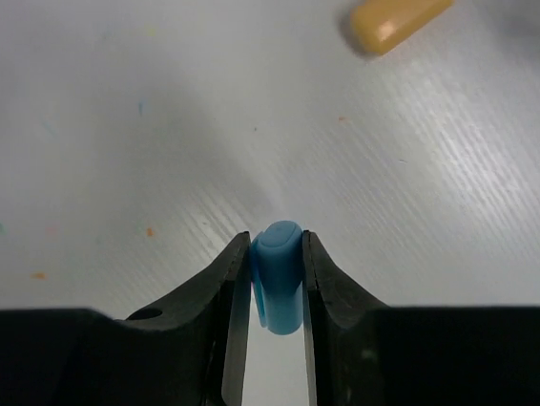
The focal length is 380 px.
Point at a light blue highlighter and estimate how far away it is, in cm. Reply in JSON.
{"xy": [277, 267], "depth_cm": 13.3}
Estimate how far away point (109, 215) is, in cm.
20.3
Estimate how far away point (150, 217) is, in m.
0.203
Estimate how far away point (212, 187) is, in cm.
19.8
